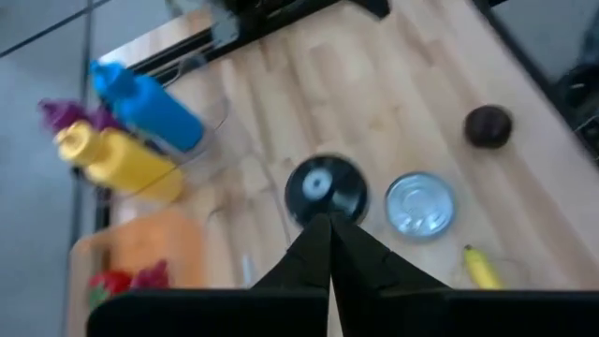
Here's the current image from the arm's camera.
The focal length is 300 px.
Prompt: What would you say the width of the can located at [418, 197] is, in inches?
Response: 3.2 inches

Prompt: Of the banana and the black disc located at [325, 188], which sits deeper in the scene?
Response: the banana

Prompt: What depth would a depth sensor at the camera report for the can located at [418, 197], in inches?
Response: 15.1 inches

